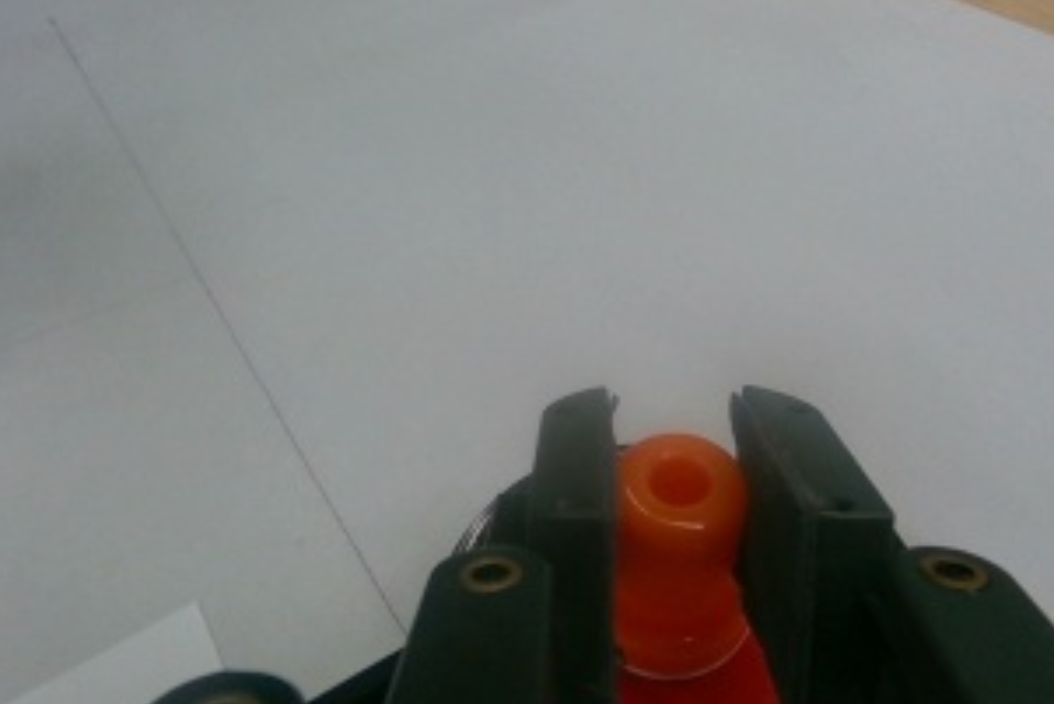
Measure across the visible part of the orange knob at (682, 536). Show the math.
True size ≈ 3.1 cm
Edge pixels: (682, 436), (682, 677)
Apparent size = 677 − 436 = 241 px
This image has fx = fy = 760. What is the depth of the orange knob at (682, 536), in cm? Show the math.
Distance from the camera = focal length × true size / apparent size = 760 × 3.1 / 241 = 9.8 cm
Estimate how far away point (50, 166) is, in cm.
23.2
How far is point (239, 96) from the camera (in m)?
0.258
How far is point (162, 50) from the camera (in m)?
0.280
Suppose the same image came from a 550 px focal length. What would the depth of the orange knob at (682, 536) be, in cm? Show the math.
Distance from the camera = focal length × true size / apparent size = 550 × 3.1 / 241 = 7.1 cm
